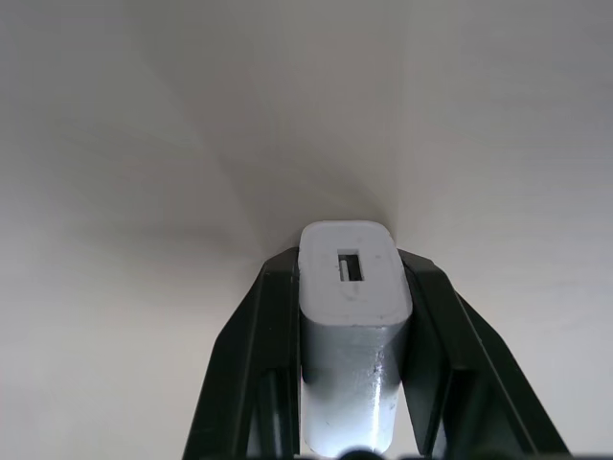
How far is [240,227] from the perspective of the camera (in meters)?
0.103

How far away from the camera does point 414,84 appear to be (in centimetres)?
8.2

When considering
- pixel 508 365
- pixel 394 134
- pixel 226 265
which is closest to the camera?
pixel 508 365

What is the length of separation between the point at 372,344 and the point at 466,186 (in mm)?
48

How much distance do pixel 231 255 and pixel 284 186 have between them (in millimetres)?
27

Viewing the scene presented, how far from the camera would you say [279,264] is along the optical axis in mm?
84

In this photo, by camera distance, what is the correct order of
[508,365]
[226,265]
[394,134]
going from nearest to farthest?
[508,365] → [394,134] → [226,265]

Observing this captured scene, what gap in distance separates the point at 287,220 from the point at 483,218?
0.052m

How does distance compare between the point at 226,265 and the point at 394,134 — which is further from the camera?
the point at 226,265

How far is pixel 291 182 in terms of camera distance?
9.5 centimetres

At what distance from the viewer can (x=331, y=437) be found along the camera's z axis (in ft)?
0.294

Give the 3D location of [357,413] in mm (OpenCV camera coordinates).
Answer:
(11, 41, 84)

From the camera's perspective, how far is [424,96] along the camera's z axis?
0.272 feet

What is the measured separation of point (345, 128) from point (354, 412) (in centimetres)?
6.4

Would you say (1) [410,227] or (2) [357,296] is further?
(1) [410,227]

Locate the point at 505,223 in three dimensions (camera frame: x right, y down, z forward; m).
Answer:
(0.053, -0.002, 0.101)

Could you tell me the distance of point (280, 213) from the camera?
100 mm

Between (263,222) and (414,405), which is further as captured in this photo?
(263,222)

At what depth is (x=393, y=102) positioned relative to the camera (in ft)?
0.275

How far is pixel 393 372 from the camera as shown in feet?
0.255

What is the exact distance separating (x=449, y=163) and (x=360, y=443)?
0.233 feet

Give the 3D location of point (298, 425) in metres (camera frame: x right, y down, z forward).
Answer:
(-0.001, 0.035, 0.067)
